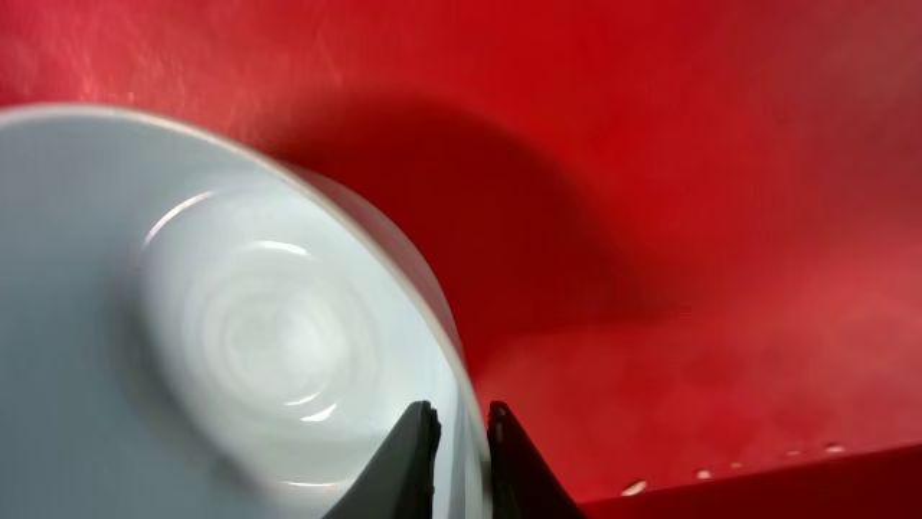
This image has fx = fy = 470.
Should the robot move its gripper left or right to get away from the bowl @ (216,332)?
Right.
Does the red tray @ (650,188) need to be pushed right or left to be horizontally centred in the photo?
Left.
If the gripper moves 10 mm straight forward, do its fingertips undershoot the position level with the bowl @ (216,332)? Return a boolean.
True
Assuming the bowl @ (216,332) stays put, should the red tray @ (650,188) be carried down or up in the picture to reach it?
Down.
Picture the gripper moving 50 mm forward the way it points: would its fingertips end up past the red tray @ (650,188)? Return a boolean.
True
